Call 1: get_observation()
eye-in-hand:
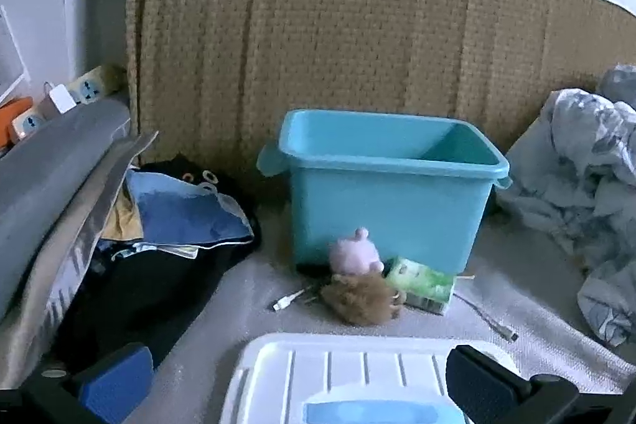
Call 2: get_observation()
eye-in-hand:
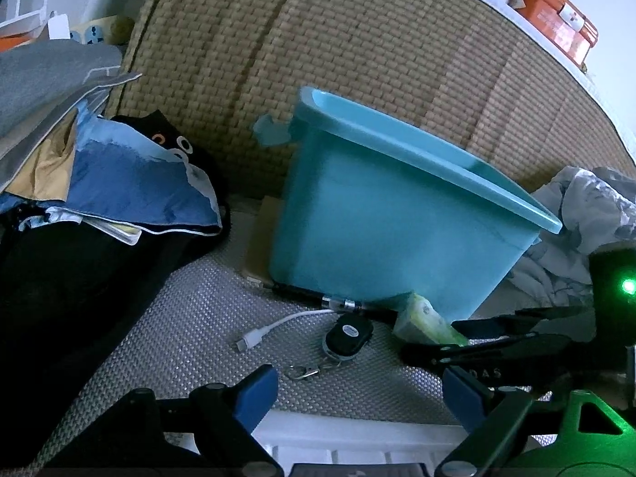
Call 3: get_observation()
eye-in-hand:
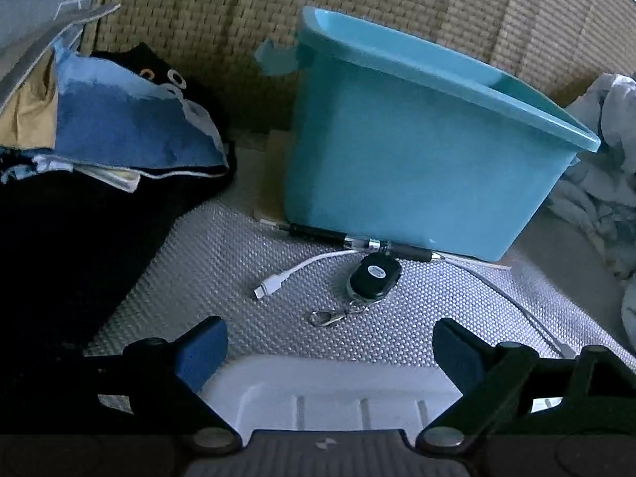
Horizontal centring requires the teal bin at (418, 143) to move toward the left.
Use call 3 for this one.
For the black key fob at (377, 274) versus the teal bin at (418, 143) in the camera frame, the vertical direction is down.
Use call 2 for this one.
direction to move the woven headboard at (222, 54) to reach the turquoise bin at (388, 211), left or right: right
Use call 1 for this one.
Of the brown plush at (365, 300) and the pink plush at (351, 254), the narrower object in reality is the pink plush.
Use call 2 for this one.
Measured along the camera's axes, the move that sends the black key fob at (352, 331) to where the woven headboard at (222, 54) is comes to 0.168 metres to the left, 0.330 metres up and 0.068 metres forward.
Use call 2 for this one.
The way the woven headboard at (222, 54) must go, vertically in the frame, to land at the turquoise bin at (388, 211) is down.
